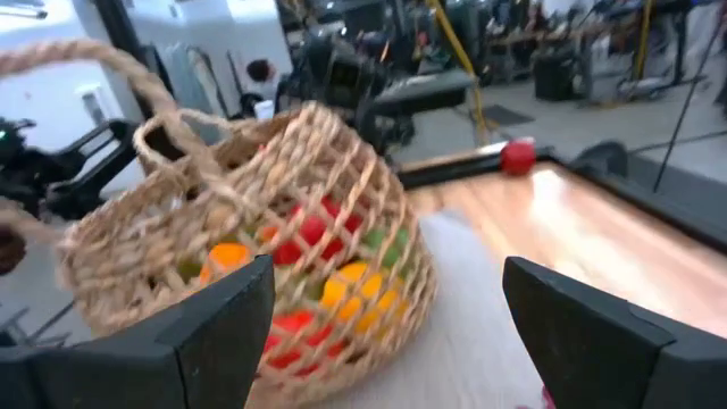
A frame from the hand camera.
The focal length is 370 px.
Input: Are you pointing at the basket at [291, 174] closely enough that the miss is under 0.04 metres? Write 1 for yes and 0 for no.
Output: 0
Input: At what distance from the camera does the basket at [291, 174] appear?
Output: Estimated at 0.250 metres.
